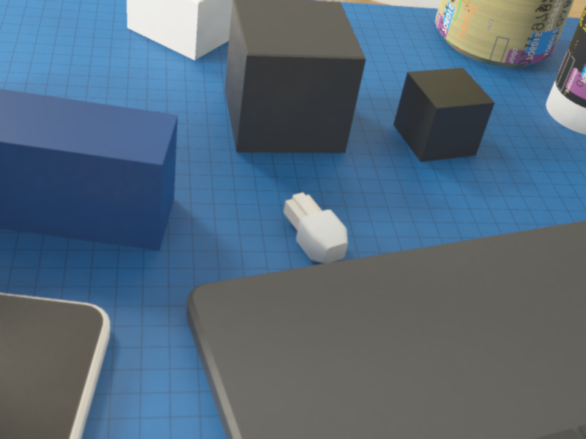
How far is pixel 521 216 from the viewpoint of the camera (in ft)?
1.208

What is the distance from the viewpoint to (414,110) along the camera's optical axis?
38.8 cm

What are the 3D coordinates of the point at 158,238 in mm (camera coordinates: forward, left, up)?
(315, 54, -7)

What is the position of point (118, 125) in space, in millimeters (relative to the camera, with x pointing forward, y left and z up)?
(305, 67, 36)

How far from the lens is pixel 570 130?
0.430 meters

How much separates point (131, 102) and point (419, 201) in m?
0.151

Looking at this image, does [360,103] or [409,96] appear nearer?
[409,96]

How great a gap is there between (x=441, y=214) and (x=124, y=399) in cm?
16.9

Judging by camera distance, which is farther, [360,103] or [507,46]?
[507,46]

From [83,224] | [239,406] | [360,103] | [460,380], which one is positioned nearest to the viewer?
[239,406]

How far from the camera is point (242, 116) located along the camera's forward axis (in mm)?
361

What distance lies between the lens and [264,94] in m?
0.355

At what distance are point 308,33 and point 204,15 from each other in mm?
84

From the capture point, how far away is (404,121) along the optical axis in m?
0.399

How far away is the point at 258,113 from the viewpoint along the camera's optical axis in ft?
1.186

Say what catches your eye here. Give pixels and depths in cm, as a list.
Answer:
- cube (291,76): 35.1 cm

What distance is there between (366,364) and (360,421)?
24mm

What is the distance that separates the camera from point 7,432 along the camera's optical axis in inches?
9.50
